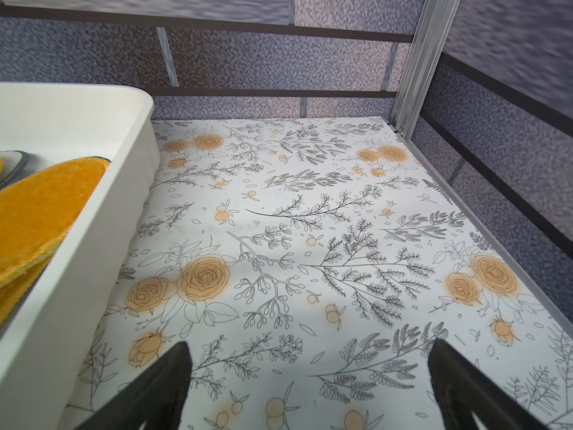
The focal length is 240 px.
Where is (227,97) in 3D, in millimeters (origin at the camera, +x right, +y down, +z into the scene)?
(-98, -187, 423)

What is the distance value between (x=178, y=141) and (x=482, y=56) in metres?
0.432

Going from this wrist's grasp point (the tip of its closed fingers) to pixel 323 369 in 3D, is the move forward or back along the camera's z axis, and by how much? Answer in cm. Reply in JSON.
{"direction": "forward", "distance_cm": 6.3}

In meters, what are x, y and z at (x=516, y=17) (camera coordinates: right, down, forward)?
(0.273, -0.219, 0.263)

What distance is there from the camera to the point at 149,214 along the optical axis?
251 mm

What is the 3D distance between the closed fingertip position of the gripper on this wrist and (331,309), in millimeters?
96

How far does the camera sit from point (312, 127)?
389mm

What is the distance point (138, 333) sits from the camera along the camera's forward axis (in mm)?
174

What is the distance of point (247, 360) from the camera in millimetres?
162

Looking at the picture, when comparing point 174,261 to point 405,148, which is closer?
point 174,261

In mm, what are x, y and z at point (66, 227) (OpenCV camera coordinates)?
(-160, 9, 192)

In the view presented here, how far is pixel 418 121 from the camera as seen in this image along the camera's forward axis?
44.0 centimetres

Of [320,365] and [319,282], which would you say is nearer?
[320,365]

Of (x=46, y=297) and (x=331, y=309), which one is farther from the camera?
(x=331, y=309)

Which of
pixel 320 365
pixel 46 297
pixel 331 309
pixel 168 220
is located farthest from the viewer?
pixel 168 220

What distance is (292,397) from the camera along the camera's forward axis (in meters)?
0.147

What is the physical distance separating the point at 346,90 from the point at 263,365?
44.3 centimetres

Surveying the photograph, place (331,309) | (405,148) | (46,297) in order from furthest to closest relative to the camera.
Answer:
(405,148)
(331,309)
(46,297)

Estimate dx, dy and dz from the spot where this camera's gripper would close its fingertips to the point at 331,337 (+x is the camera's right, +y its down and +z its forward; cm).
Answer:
(2.4, 3.1, 7.7)

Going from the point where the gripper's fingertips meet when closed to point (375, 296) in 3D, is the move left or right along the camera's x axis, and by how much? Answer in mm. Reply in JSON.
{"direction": "right", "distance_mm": 65}

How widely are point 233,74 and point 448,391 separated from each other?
1.481 ft

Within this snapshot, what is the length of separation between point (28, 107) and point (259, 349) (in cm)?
33.1

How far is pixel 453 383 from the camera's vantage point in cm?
6.8

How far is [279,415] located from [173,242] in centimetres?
15.7

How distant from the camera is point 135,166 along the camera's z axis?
0.208 m

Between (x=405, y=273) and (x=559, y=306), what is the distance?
19.5 centimetres

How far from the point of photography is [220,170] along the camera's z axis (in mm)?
304
